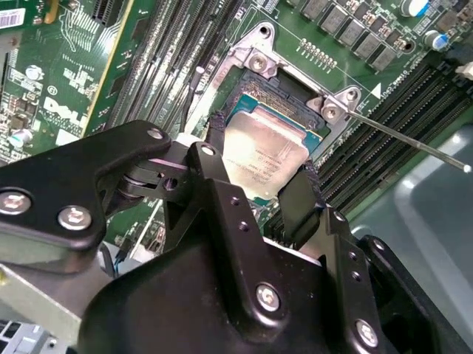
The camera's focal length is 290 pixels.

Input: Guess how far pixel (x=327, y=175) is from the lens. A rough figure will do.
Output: about 179 millimetres
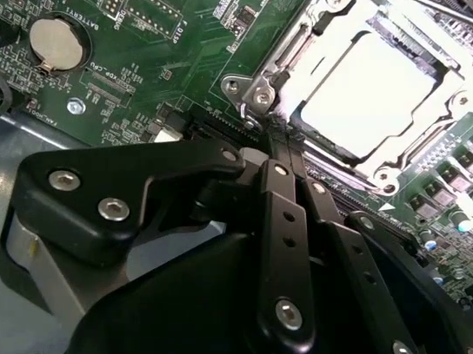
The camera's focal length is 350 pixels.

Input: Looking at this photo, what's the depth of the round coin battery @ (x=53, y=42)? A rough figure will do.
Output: about 133 millimetres
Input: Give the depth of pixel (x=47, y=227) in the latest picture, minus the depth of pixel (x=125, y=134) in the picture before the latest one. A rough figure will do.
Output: -25 millimetres
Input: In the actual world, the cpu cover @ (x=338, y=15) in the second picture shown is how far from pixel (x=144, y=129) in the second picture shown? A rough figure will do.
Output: about 94 millimetres
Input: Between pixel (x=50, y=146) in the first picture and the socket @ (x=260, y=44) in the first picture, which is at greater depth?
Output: pixel (x=50, y=146) in the first picture
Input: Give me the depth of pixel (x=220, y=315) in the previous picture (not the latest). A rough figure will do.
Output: about 61 millimetres
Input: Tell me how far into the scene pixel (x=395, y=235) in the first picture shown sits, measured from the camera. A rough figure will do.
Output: about 168 millimetres
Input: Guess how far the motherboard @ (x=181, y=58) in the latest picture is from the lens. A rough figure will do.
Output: about 140 millimetres
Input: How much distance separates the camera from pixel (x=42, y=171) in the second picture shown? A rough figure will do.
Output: about 73 millimetres
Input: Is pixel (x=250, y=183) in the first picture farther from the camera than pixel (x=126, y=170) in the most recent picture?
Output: yes
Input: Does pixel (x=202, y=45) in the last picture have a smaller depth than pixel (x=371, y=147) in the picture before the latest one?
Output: yes
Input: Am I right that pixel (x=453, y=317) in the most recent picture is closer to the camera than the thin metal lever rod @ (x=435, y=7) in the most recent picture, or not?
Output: yes
